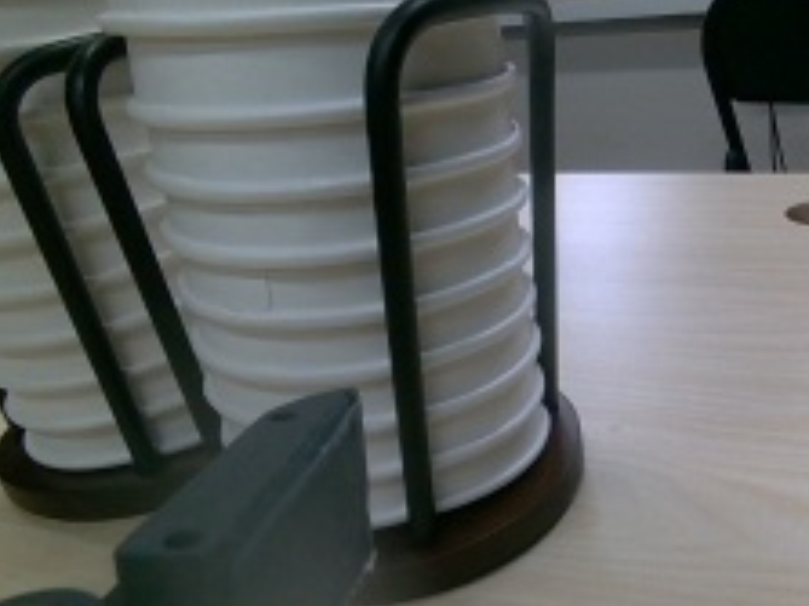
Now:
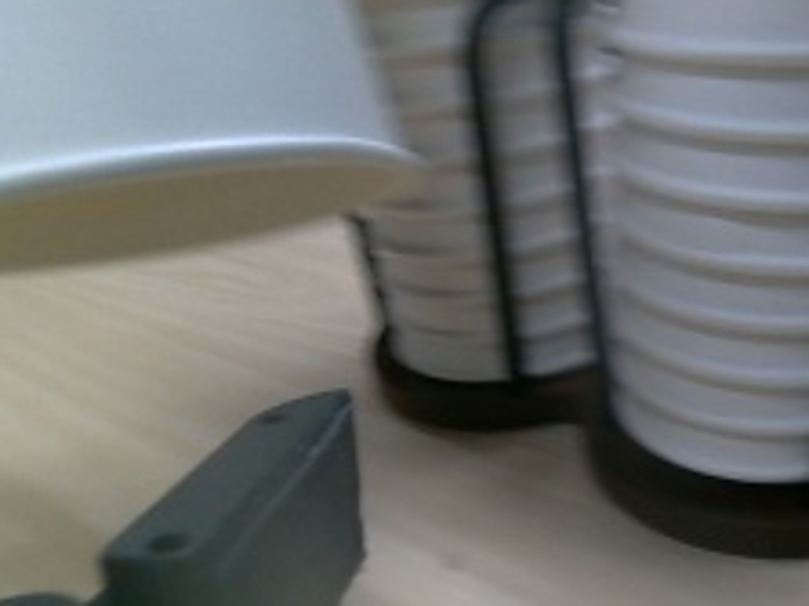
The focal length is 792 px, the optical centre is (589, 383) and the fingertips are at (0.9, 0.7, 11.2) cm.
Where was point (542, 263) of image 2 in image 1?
[144, 338]
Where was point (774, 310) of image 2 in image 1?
[329, 361]
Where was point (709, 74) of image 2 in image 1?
[207, 139]
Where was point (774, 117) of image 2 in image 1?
[275, 177]
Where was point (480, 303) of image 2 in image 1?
[91, 384]
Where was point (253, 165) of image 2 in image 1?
out of view
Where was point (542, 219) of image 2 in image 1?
[130, 295]
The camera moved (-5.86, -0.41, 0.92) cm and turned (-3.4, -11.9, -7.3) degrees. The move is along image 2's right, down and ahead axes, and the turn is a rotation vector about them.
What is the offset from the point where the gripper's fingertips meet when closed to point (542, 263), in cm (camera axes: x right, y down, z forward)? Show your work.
Match in image 1: (144, 338)
Lens distortion: small
With the camera's turn undone = (144, 338) rotated by (3.4, 11.9, 7.3) degrees = (349, 255)
Disparity in x = 349 − 542 = -193 px
Pixels from centre = 349 − 589 = -240 px
Depth = (focal length × move right − pixels from centre × move ahead) ÷ disparity = (792 × (-5.86) − (-240) × 0.92) ÷ (-193) = (-4641.12 − (-220.8)) ÷ (-193) = -4420.32 ÷ (-193) = 22.9 cm
Right of the camera = (x − centre x) × depth ÷ focal length = (542 − 589) × 22.9 ÷ 792 = -1.4 cm
Down from the camera = (y − centre y) × depth ÷ focal length = (263 − 383) × 22.9 ÷ 792 = -3.5 cm
From the fingertips = (right, down, depth) − fingertips = (-1.4, -3.5, 22.9) − (0.9, 0.7, 11.2) = (-2.3, -4.2, 11.7) cm
Between the fingers? no
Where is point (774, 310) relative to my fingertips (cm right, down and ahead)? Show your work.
Match in image 1: (329, 361)
Lens distortion: small
With the camera's turn undone = (329, 361) rotated by (3.4, 11.9, 7.3) degrees = (508, 294)
Disparity in x = 508 − 774 = -266 px
Pixels from centre = 508 − 589 = -81 px
Depth = (focal length × move right − pixels from centre × move ahead) ÷ disparity = (792 × (-5.86) − (-81) × 0.92) ÷ (-266) = (-4641.12 − (-74.52)) ÷ (-266) = -4566.6 ÷ (-266) = 17.2 cm
Right of the camera = (x − centre x) × depth ÷ focal length = (774 − 589) × 17.2 ÷ 792 = 4.0 cm
Down from the camera = (y − centre y) × depth ÷ focal length = (310 − 383) × 17.2 ÷ 792 = -1.6 cm
From the fingertips = (right, down, depth) − fingertips = (4.0, -1.6, 17.2) − (0.9, 0.7, 11.2) = (3.1, -2.3, 6.0) cm
Between the fingers? no
